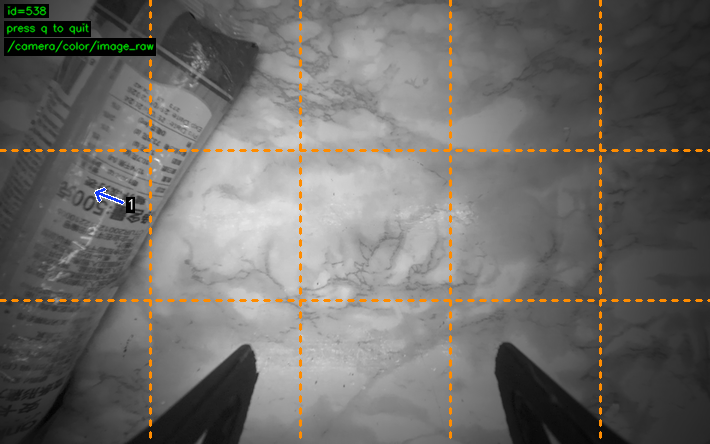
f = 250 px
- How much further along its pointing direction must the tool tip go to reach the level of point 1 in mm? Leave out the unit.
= 51
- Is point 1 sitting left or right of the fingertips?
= left
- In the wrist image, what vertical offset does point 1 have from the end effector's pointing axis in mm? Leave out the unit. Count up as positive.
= 43
